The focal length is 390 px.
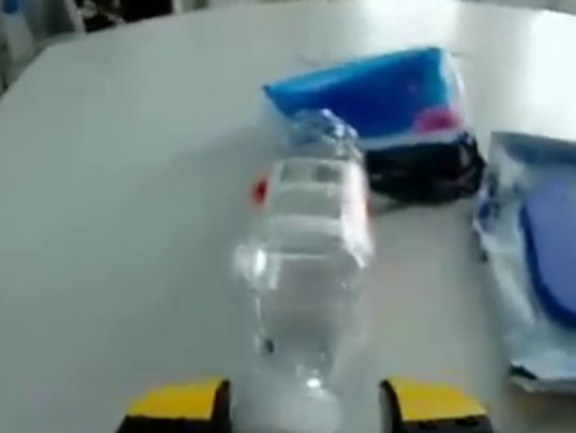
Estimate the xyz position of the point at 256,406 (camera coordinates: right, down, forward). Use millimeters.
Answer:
(-9, 51, 97)

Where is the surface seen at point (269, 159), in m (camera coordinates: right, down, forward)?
(-0.013, -0.040, 0.272)

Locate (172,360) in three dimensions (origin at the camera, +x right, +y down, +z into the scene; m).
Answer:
(-0.049, 0.060, 0.150)

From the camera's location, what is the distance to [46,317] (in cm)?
16.7

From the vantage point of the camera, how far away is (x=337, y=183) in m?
0.15

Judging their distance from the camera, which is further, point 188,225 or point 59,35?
point 59,35

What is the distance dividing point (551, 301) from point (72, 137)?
39.4 centimetres

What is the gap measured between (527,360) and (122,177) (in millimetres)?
270

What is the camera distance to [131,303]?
0.574ft

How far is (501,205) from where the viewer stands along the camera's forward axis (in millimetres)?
212

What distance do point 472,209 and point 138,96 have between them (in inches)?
13.95

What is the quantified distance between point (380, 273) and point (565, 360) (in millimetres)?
98

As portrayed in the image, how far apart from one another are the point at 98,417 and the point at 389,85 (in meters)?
0.25

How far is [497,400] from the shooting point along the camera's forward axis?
12.5 centimetres

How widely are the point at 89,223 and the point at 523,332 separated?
246 mm

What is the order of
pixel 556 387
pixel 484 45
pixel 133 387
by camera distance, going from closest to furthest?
pixel 556 387
pixel 133 387
pixel 484 45

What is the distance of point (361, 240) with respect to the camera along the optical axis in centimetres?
13.4

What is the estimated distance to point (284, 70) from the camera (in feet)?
1.41

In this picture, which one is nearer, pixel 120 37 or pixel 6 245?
pixel 6 245

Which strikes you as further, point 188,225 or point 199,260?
point 188,225

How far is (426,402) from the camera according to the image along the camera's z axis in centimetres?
8.6

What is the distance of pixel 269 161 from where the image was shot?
270 millimetres

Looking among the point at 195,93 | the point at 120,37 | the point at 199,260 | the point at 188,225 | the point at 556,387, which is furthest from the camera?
the point at 120,37
